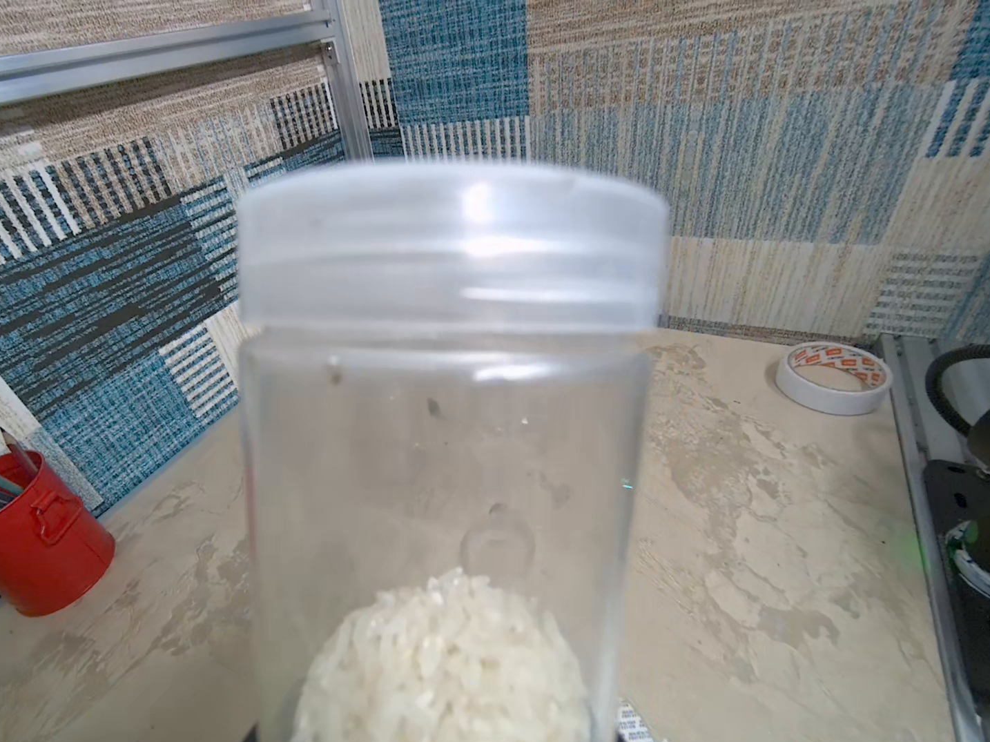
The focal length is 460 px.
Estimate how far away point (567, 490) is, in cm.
6.8
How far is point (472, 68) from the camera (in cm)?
62.8
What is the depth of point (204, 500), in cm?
48.6
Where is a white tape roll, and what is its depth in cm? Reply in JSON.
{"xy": [852, 360], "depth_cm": 48.9}
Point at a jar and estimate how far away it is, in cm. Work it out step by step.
Pixel: (424, 530)
Endpoints: (246, 494), (632, 494)
Size in the image = 632 − 246 = 386 px
Real size ≈ 5.6 cm
Depth = focal length × real size ÷ size in the image = 460 × 5.6 ÷ 386 = 6.7 cm
